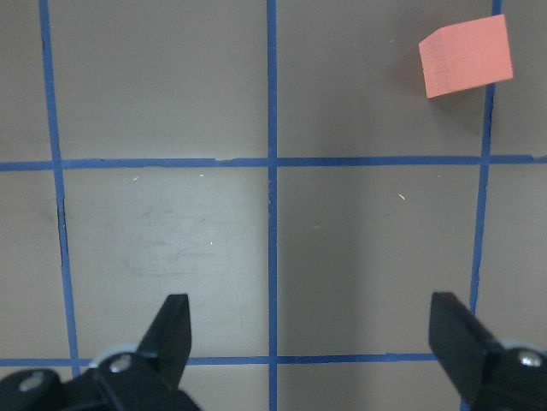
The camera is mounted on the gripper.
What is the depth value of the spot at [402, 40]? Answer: 42.9 centimetres
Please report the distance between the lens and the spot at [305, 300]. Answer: 47.5 centimetres
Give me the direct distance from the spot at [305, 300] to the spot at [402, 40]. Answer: 31.1 centimetres
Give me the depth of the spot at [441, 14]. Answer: 42.6 centimetres
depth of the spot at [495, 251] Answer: 46.9 centimetres
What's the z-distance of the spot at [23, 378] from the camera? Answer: 9.2 centimetres
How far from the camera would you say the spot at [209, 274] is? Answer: 46.8 centimetres
